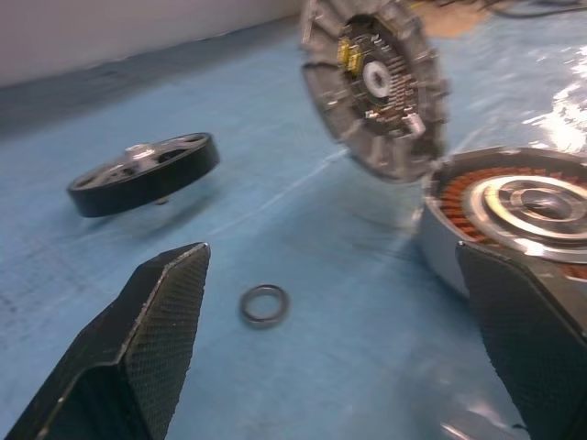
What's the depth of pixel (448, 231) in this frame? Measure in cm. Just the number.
13.0

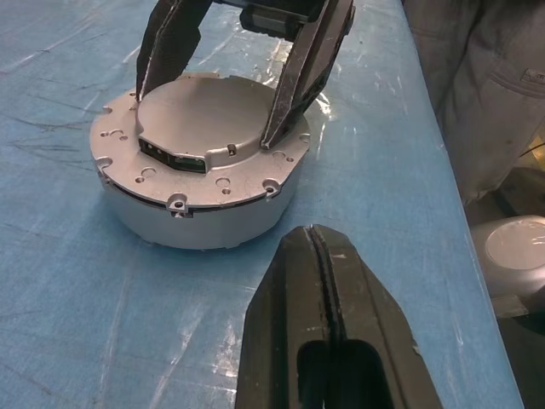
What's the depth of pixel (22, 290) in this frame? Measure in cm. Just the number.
12.8

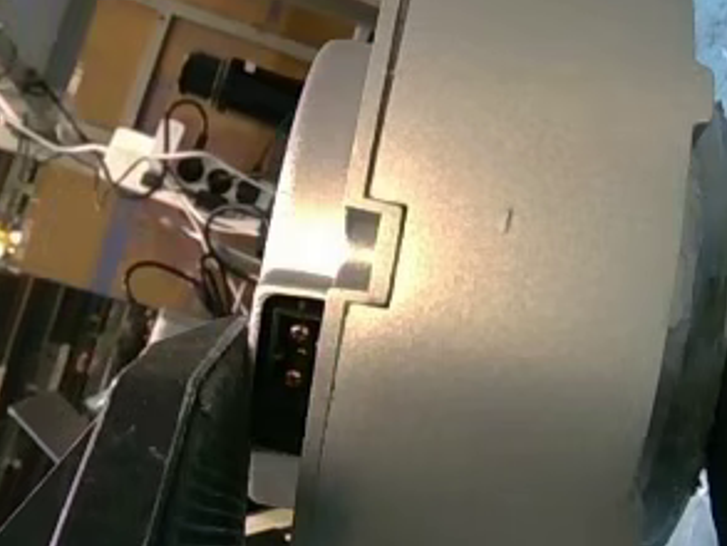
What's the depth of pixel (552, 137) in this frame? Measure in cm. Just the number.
8.5

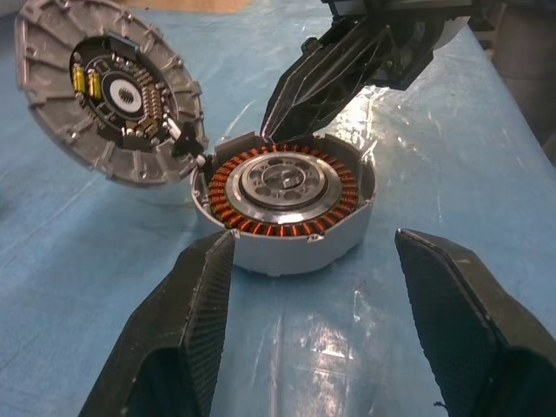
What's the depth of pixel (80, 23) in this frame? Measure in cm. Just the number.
13.9

